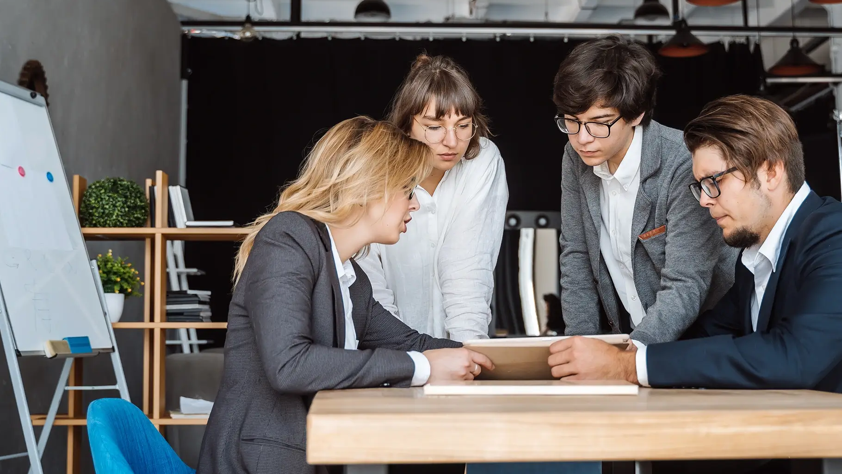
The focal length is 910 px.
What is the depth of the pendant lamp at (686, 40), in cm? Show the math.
Edge pixels: (658, 50), (708, 49)
True span ≈ 35.4 cm
Span in the image = √((708 - 658)² + (50 - 49)²) = 50 px
Depth = focal length × true span / span in the image = 910 × 35.4 / 50 = 644.3 cm
